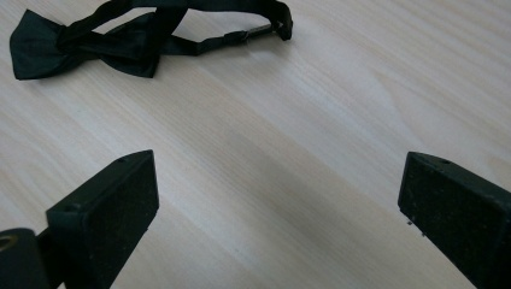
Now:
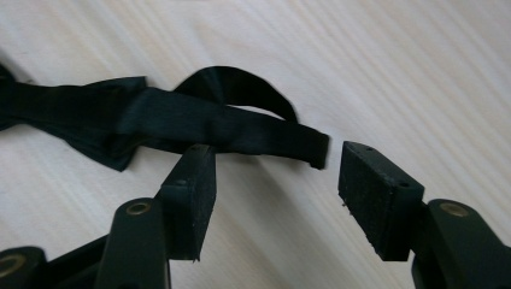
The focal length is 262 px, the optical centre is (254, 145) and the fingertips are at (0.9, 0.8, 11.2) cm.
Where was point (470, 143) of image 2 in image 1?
out of view
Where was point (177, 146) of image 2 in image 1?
[186, 48]
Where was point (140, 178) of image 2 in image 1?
[164, 84]
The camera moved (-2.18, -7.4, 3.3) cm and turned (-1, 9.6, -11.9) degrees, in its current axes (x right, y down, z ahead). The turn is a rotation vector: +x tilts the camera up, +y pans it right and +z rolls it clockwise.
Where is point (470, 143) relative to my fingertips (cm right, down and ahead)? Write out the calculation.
Match in image 1: out of view, so can't triangulate
Estimated depth ≈ 15.7 cm
Right of the camera ≈ 13.1 cm
Down from the camera ≈ -0.1 cm
From the fingertips = (right, down, depth) - fingertips = (13.1, -0.1, 15.7) - (0.9, 0.8, 11.2) = (12.2, -0.9, 4.5) cm
Is that point where the fingertips would close? no
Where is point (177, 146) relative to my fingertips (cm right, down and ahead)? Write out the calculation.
Match in image 1: (186, 48)
Lens distortion: small
Corrected for the turn = (186, 48) rotated by (1, -9.6, 11.9) degrees = (160, 20)
Disparity in y = 20 - 146 = -126 px
Pixels from centre = 20 - 145 = -125 px
Depth = (focal length * move down - pixels from centre * move ahead) / disparity = (262 * (-7.4) - (-125) * 3.3) / (-126) = (-1938.8 - (-412.5)) / (-126) = -1526.3 / (-126) = 12.1 cm
Right of the camera = (x - centre x) * depth / focal length = (177 - 254) * 12.1 / 262 = -3.6 cm
Down from the camera = (y - centre y) * depth / focal length = (146 - 145) * 12.1 / 262 = 0.0 cm
From the fingertips = (right, down, depth) - fingertips = (-3.6, 0.0, 12.1) - (0.9, 0.8, 11.2) = (-4.5, -0.8, 0.9) cm
Is that point where the fingertips would close? maybe
